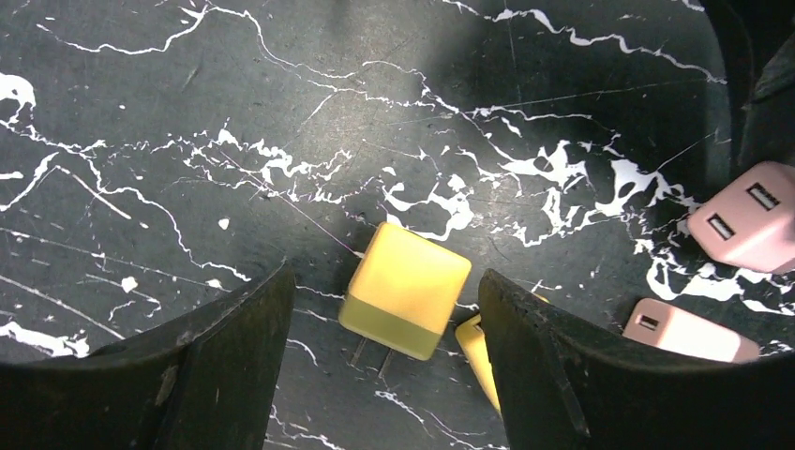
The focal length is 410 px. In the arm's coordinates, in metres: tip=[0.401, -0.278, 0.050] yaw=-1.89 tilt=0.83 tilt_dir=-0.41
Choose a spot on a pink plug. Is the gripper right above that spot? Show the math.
Pink plug: at (741, 225)
Going straight down, the gripper lands at: (382, 273)
Gap right in the picture ~ 0.146 m
Gap up in the picture ~ 0.019 m
Picture right, in the arm's axes = (cos(yaw), sin(yaw)) = (cos(-1.89), sin(-1.89)) = (-0.314, -0.949)
Picture up, in the arm's axes = (-sin(yaw), cos(yaw)) = (0.949, -0.314)
Move = gap right * picture right + gap up * picture up = 0.146 * (-0.314, -0.949) + 0.019 * (0.949, -0.314) = (-0.028, -0.145) m
New position = tip + move = (0.401, -0.278) + (-0.028, -0.145) = (0.373, -0.423) m
Length of the move = sqrt((-0.028)**2 + (-0.145)**2) = 0.148 m
Lined up (within 0.02 m)? 0.148 >= 0.02, so no
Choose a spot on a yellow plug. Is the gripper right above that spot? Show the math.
Yellow plug: at (410, 277)
Going straight down, the gripper lands at: (382, 273)
Gap right in the picture ~ 0.011 m
Gap up in the picture ~ -0.002 m
Picture right, in the arm's axes = (cos(yaw), sin(yaw)) = (cos(-1.89), sin(-1.89)) = (-0.314, -0.949)
Picture up, in the arm's axes = (-sin(yaw), cos(yaw)) = (0.949, -0.314)
Move = gap right * picture right + gap up * picture up = 0.011 * (-0.314, -0.949) + (-0.002) * (0.949, -0.314) = (-0.005, -0.010) m
New position = tip + move = (0.401, -0.278) + (-0.005, -0.010) = (0.396, -0.288) m
Length of the move = sqrt((-0.005)**2 + (-0.010)**2) = 0.011 m
Lined up (within 0.02 m)? 0.011 < 0.02, so yes
